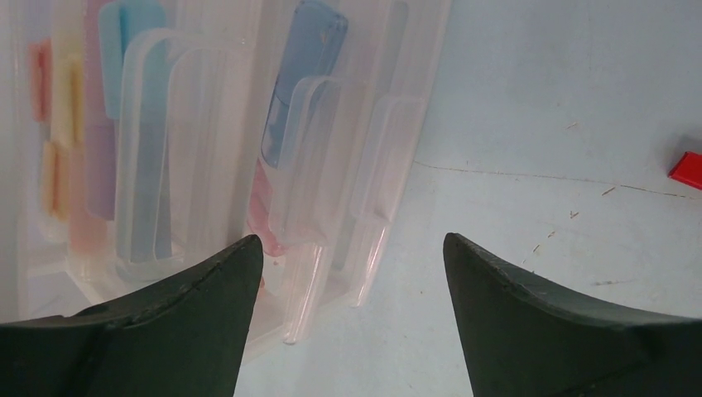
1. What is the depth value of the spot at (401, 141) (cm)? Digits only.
24.3
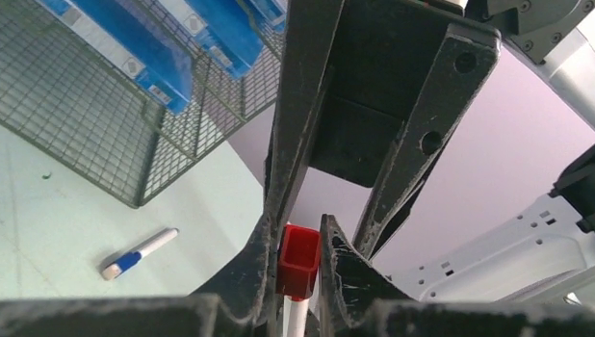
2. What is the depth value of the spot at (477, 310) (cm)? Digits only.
3.2
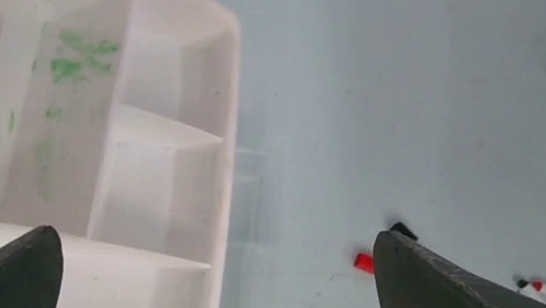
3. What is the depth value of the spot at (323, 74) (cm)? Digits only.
55.8
